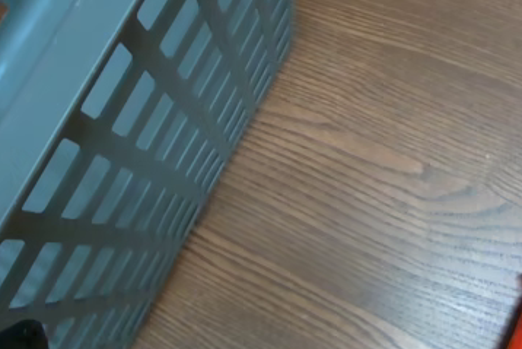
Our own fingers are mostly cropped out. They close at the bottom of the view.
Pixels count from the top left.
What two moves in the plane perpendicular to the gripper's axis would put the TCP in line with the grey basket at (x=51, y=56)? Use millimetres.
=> left 70 mm, up 44 mm
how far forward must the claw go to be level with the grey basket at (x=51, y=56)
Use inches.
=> 2.7 in
